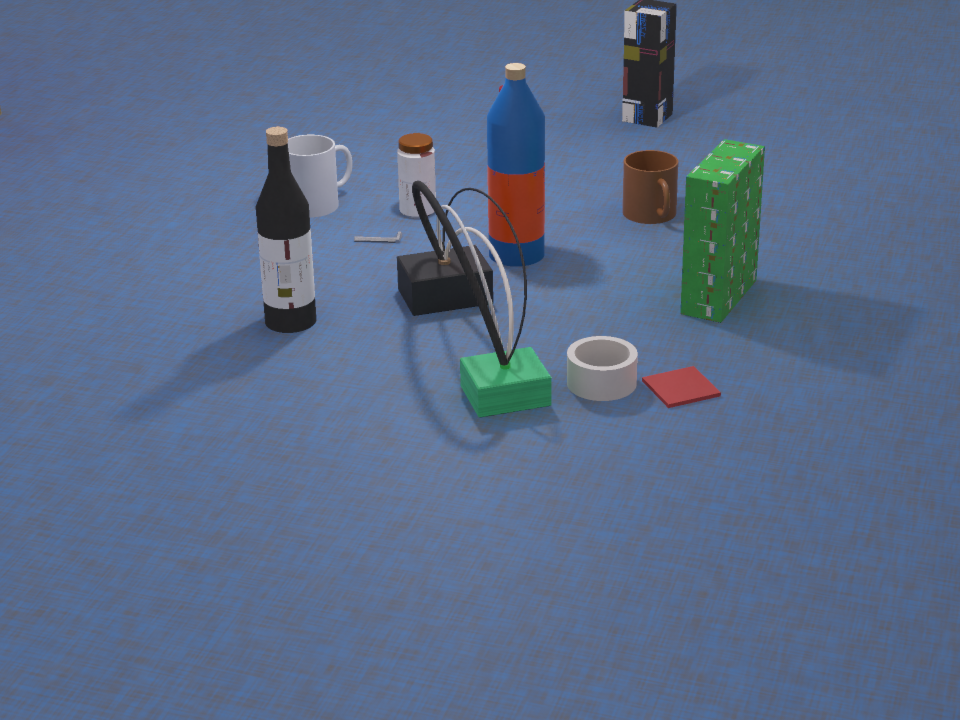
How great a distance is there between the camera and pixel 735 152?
2708 mm

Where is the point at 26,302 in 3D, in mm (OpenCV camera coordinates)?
(-685, -87, 2813)

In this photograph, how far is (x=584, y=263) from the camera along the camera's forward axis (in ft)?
9.506

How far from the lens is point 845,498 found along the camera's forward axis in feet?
7.596

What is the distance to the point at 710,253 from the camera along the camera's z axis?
2.675 metres

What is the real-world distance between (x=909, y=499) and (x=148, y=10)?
2283mm

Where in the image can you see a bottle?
(285, 243)

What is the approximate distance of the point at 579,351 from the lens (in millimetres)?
2575

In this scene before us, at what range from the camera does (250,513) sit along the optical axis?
2308 millimetres

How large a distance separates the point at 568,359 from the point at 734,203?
0.347 m

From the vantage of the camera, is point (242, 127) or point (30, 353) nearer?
point (30, 353)

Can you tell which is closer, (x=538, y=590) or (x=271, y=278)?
(x=538, y=590)

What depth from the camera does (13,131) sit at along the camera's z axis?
340.6 cm

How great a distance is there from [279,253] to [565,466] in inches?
21.85

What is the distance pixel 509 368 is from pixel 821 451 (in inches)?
16.93

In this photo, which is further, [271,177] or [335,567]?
[271,177]

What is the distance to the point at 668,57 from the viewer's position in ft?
10.971

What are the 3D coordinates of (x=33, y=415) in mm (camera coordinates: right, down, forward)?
(-605, 75, 2522)

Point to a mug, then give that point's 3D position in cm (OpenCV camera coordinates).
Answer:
(650,186), at (27.3, -27.8, 298.6)
